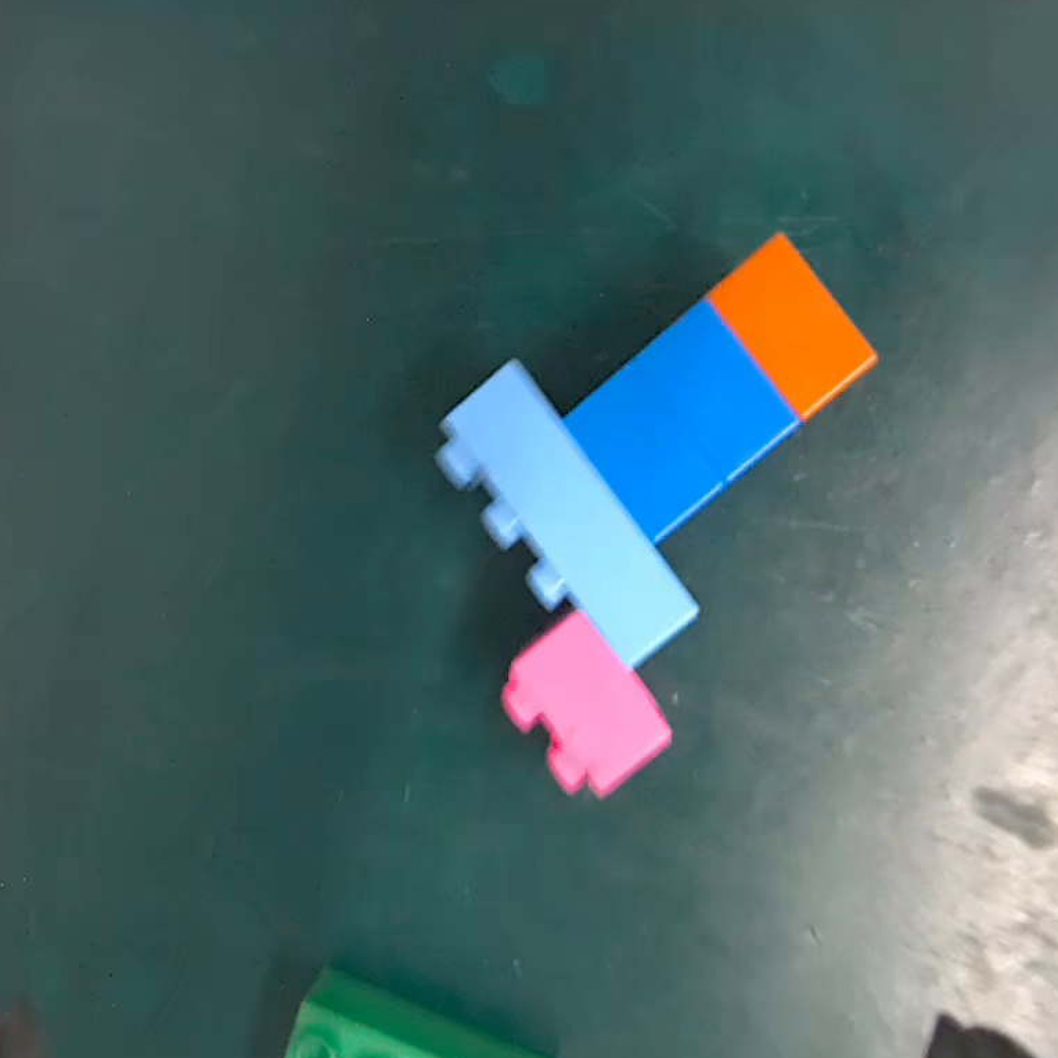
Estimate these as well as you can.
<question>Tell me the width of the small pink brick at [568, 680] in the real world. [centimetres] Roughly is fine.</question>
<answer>About 2 centimetres.</answer>
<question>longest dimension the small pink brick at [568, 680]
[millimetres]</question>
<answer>About 33 millimetres.</answer>
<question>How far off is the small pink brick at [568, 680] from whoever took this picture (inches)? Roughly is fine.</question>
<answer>About 7 inches.</answer>
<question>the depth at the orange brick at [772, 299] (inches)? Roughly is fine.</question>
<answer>About 7 inches.</answer>
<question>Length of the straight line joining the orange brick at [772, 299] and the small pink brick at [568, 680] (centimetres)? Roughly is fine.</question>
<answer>About 8 centimetres.</answer>
